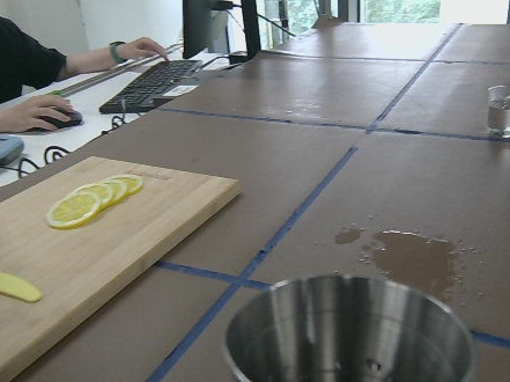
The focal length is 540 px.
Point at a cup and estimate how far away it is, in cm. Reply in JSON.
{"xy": [505, 101], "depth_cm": 72.2}
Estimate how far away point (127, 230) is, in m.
0.545
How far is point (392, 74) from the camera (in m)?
1.048
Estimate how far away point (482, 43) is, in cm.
121.4
